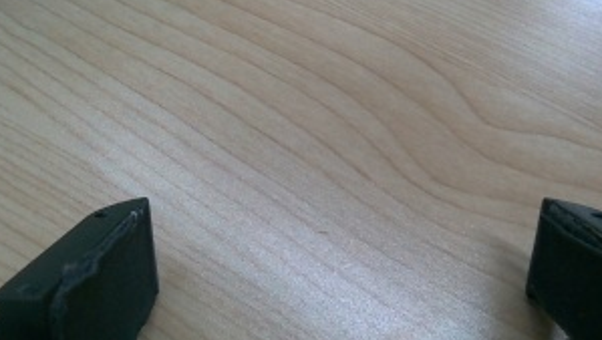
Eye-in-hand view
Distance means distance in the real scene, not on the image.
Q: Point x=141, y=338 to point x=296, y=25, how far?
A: 103 mm or so.
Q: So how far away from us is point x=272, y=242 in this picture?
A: Roughly 106 mm from the viewpoint.
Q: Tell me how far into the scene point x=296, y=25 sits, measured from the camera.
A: The camera is 144 mm from point x=296, y=25.
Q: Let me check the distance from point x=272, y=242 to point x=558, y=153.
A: I get 81 mm.
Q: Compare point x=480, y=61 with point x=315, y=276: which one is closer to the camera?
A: Point x=315, y=276 is closer to the camera.
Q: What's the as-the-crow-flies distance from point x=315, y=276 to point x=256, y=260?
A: I'd say 14 mm.
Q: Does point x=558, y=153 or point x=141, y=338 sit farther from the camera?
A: Point x=558, y=153, I'd say.
